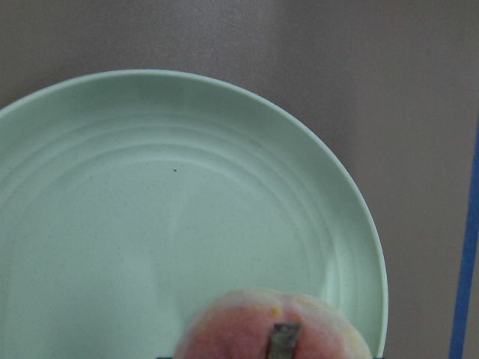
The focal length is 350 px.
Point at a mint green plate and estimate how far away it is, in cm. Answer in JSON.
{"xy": [162, 191], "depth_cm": 18.0}
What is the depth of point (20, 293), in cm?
16.6
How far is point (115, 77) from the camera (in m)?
0.153
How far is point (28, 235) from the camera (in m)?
0.166
